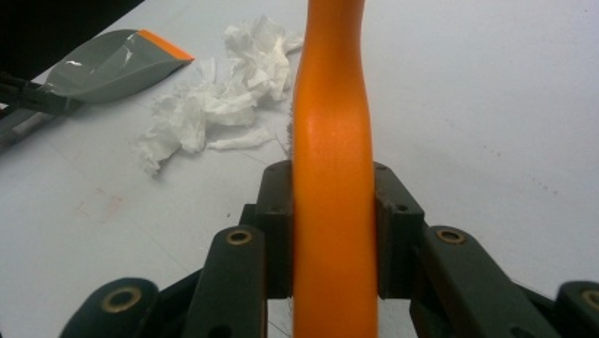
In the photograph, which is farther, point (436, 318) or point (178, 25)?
point (178, 25)

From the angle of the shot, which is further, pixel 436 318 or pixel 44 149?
pixel 44 149

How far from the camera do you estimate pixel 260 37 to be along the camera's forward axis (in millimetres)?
305

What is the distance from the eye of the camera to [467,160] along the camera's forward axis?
19.4 centimetres

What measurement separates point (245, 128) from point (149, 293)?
224 millimetres

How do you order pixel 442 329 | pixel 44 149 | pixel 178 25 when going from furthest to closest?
pixel 178 25 → pixel 44 149 → pixel 442 329

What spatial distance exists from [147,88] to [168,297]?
0.364 metres

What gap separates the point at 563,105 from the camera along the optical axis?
0.198 meters

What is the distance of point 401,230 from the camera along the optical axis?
2.95 inches

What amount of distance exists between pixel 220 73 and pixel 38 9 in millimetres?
398

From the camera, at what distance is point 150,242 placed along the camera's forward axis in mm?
227

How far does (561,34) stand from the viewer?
9.30 inches

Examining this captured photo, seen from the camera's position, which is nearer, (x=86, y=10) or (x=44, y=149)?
(x=44, y=149)

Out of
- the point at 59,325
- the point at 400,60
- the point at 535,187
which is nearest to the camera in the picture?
the point at 535,187

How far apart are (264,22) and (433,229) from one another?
0.939ft

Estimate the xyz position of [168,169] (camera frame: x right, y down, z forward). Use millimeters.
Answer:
(-112, 1, 270)

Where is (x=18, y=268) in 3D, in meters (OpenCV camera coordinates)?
(-0.224, 0.080, 0.249)

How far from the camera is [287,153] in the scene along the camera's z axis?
0.243 m

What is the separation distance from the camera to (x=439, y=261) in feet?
0.204

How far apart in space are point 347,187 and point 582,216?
0.488 feet

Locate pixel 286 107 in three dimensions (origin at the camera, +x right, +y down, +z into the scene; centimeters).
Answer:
(-1.1, -5.4, 27.5)

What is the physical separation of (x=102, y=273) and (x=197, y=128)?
12.7 cm

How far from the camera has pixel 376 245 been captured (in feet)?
0.269
